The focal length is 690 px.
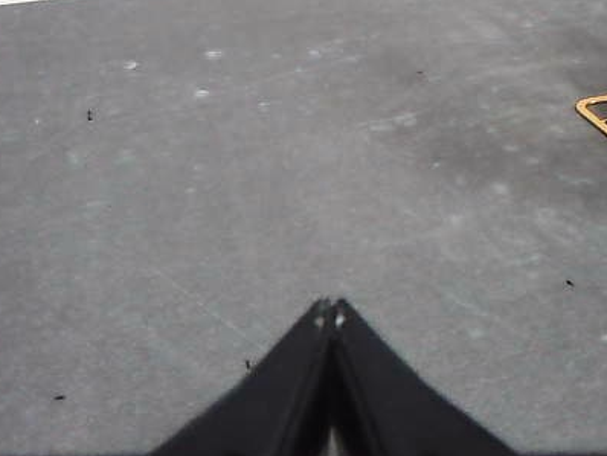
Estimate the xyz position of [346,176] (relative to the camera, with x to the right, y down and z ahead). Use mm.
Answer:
(24, -29, 386)

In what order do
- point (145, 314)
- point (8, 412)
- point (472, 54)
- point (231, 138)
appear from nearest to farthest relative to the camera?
1. point (8, 412)
2. point (145, 314)
3. point (231, 138)
4. point (472, 54)

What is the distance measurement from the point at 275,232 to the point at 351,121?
12.0 cm

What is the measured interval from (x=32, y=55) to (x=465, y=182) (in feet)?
1.21

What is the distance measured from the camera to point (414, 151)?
0.40 m

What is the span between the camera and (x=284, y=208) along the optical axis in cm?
36.5

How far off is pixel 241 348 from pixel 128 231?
4.13 inches

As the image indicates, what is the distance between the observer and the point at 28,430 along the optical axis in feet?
0.87

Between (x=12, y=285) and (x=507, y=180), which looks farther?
(x=507, y=180)

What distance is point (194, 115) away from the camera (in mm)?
456

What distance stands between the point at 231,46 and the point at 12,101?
0.541ft

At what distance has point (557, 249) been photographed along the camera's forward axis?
326 mm

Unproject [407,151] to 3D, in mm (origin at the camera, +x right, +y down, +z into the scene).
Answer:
(62, -45, 403)

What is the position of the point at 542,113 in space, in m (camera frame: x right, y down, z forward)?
(0.151, -0.072, 0.429)

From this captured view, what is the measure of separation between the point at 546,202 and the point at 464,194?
0.138ft

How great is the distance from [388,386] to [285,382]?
1.4cm

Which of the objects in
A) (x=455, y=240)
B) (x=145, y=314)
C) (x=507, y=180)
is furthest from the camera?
(x=507, y=180)

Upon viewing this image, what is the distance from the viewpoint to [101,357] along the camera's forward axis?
0.29 m

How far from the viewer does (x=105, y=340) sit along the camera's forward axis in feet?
0.98

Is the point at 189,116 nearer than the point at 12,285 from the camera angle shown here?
No

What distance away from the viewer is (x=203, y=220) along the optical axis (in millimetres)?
361

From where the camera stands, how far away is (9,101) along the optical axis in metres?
0.48

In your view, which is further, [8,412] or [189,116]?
[189,116]
